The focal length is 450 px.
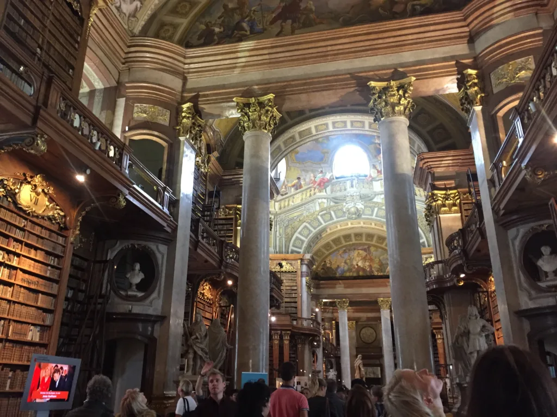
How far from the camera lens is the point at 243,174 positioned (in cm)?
1016

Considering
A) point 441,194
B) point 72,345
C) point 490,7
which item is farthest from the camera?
point 441,194

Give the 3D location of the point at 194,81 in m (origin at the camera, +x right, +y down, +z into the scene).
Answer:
(-2.13, -3.23, 11.40)

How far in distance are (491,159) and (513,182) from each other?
190 cm

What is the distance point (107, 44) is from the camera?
10.3 m

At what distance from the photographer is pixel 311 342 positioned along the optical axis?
22.5 meters

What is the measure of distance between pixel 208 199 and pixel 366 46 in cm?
706

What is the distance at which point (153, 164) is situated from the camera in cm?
1088

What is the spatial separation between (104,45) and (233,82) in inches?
120

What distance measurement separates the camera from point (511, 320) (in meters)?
7.89

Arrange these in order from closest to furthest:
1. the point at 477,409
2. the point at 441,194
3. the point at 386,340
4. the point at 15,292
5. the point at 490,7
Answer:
the point at 477,409 < the point at 15,292 < the point at 490,7 < the point at 441,194 < the point at 386,340

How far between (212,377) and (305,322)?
64.7 ft

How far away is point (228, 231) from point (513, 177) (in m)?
10.4

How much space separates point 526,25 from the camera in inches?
365

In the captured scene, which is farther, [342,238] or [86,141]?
[342,238]

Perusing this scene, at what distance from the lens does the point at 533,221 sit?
8039mm

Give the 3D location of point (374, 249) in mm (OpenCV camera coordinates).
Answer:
(6053, 2589, 28297)

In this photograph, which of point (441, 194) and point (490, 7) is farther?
point (441, 194)

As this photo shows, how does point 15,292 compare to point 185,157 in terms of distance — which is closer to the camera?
point 15,292

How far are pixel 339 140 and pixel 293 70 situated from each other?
12.0 meters

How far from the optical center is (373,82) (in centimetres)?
1026

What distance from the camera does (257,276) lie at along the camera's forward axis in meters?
9.31

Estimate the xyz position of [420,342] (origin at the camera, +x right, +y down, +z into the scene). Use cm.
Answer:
(256, 242, 807)
